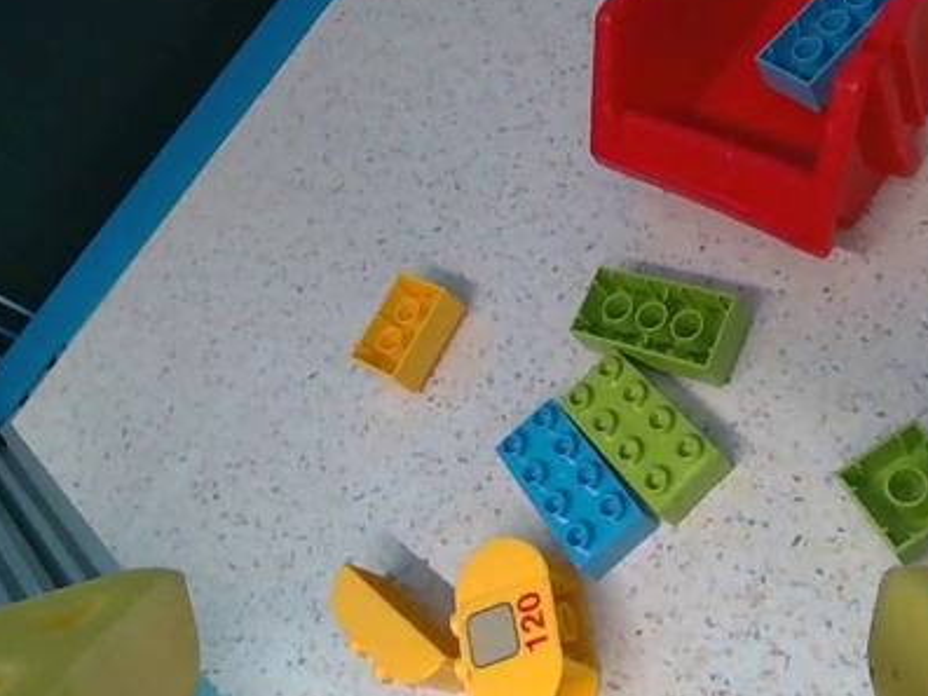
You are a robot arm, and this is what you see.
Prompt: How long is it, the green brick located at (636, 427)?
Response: 6.4 centimeters

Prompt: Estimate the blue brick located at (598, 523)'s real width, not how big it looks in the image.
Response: 3.1 centimeters

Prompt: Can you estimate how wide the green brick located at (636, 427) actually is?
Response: 3.1 centimeters

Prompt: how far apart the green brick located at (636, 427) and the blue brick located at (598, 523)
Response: 3.8 centimeters

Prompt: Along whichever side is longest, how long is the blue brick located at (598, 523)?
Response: 6.4 centimeters

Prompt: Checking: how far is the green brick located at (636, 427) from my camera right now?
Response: 34.5 centimeters

